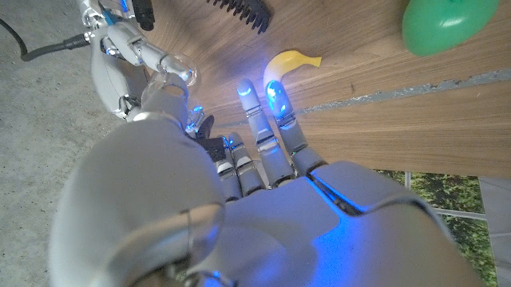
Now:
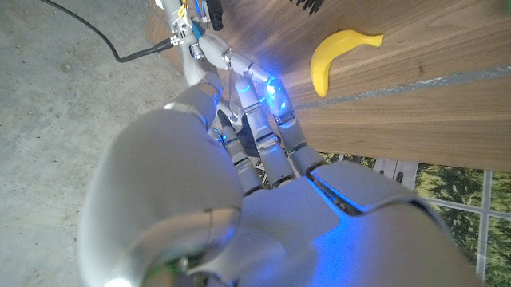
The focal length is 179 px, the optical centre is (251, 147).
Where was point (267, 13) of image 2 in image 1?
[220, 29]
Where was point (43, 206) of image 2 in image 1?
out of view
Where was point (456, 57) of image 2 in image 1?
[375, 79]
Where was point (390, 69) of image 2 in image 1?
[329, 87]
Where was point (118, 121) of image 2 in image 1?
[48, 135]
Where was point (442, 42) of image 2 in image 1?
[365, 66]
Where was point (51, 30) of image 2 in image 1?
out of view
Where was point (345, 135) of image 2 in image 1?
hidden
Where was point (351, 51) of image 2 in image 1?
[297, 69]
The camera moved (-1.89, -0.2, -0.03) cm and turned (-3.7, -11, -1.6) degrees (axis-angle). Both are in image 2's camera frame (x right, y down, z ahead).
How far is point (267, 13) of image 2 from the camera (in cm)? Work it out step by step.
In image 1: (220, 29)
Lens distortion: small, but non-square pixels can throw off triangulation
Estimated depth ≈ 35.8 cm
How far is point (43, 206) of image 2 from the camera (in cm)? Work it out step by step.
In image 1: out of view, so can't triangulate
Estimated depth ≈ 60.3 cm
